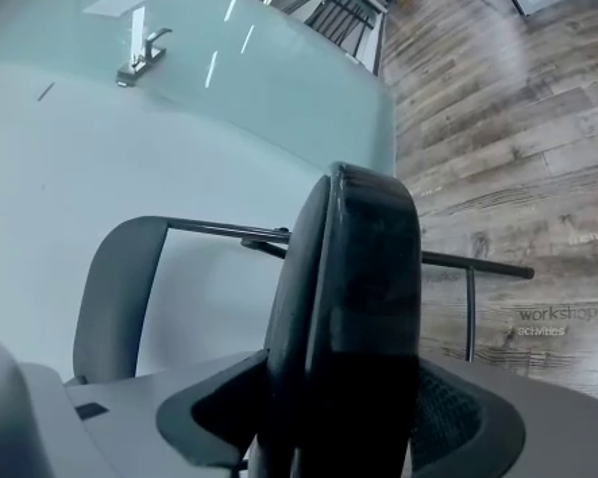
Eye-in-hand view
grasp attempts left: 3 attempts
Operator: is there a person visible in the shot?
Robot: No, there's no person in view.
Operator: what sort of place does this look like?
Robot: It looks like an indoor room with pale glossy surfaces and a wood-plank-look surface.
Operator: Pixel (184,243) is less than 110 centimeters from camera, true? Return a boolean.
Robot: true
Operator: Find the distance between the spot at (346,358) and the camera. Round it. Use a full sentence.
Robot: The z-distance from the camera to the spot at (346,358) is 7 centimeters.
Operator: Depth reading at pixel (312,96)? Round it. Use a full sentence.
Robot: Pixel (312,96) lies at roughly 77 centimeters from the camera.
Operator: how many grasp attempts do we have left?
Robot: 3 attempts
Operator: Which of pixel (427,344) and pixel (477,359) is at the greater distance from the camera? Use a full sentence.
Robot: In terms of distance to the camera, between pixel (427,344) and pixel (477,359) the larger belongs to pixel (427,344).
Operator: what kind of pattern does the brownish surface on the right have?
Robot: It has a wood-grain plank pattern with some lettering on it.
